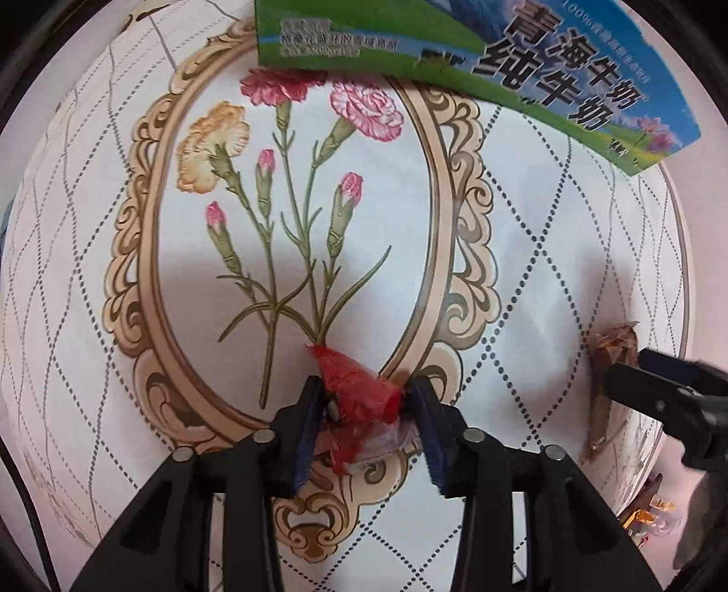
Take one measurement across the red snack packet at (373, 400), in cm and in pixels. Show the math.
Real span ≈ 2.4 cm
Edges: (337, 408), (402, 395)
Apparent span = √((402 - 337)² + (408 - 395)²) = 66 px
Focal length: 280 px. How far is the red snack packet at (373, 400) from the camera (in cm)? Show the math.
Distance from the camera = focal length × real span / apparent span = 280 × 2.4 / 66 = 10.2 cm
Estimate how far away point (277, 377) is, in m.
0.102
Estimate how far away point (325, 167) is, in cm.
10.3
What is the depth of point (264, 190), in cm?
10.0
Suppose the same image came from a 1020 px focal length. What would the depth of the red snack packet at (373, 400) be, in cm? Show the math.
Distance from the camera = focal length × real span / apparent span = 1020 × 2.4 / 66 = 37.1 cm
